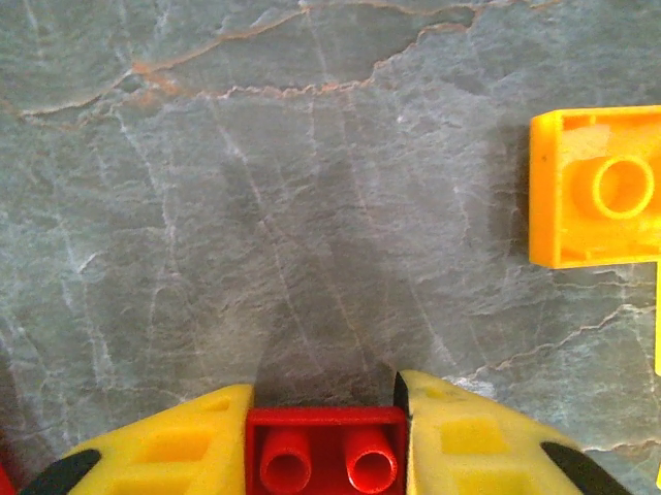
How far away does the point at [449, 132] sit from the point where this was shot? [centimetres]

9.1cm

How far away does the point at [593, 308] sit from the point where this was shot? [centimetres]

9.9cm

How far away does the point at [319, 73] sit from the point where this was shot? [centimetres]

8.7cm

